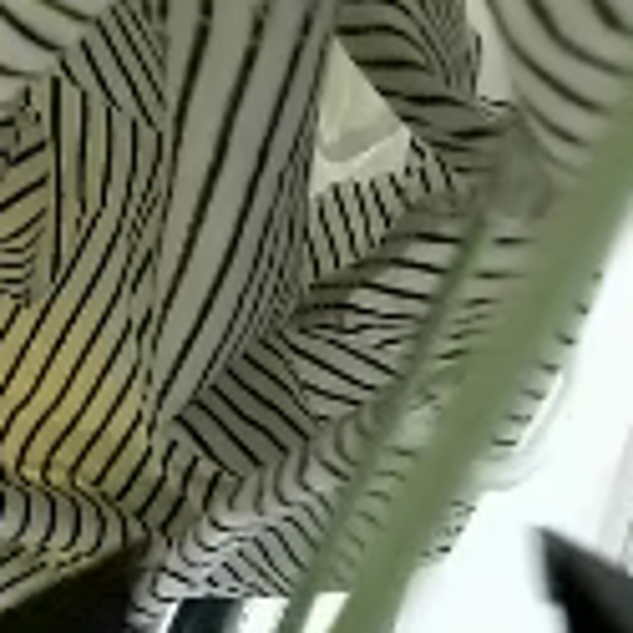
The camera is separated from the point at (453, 579) by 342 millimeters.
The depth at the point at (179, 610) is 302 millimeters.
The point at (554, 448) appears at a camera distance of 369 millimeters.
